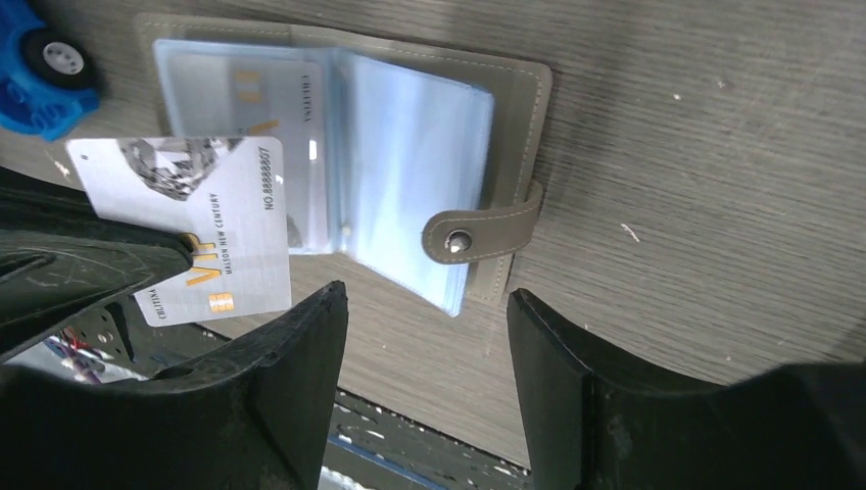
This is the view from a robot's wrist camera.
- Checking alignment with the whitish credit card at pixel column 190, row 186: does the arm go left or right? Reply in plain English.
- With the gripper as reference, the whitish credit card at pixel column 190, row 186 sits to the left.
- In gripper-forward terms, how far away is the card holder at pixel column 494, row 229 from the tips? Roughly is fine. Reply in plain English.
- The gripper's remaining advance to be level with the card holder at pixel column 494, row 229 is 2 centimeters.
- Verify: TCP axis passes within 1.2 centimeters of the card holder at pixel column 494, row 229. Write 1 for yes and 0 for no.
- 0
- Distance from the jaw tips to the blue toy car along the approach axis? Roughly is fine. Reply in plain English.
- Measured along the approach axis, the fingertips are short of the blue toy car by 11 centimeters.
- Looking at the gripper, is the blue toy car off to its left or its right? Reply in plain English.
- To reach the blue toy car, the hand has to go left.
